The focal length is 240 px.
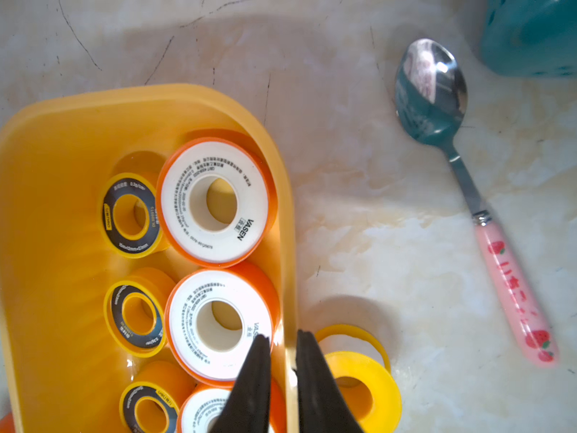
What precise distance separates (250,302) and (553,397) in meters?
0.189

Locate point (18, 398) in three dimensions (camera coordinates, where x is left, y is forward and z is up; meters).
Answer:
(0.158, 0.141, -0.100)

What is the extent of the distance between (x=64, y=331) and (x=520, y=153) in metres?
0.301

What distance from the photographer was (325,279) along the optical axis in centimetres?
16.5

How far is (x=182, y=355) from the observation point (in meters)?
0.160

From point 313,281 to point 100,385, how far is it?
17.8 cm

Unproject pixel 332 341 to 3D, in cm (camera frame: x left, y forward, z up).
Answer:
(-2.8, 15.7, -7.4)

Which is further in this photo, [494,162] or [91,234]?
[91,234]

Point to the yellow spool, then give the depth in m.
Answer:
[383, 389], 0.142 m

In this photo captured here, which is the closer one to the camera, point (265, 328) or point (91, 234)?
point (265, 328)

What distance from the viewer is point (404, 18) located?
0.452ft

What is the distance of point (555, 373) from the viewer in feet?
0.489

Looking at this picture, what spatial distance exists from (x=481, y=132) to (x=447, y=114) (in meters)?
0.028

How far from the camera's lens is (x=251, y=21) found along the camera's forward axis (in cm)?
15.4

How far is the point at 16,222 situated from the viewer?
0.450 ft

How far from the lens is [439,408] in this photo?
163 millimetres

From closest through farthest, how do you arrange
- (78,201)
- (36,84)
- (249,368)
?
(249,368) < (78,201) < (36,84)

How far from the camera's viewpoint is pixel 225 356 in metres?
0.157
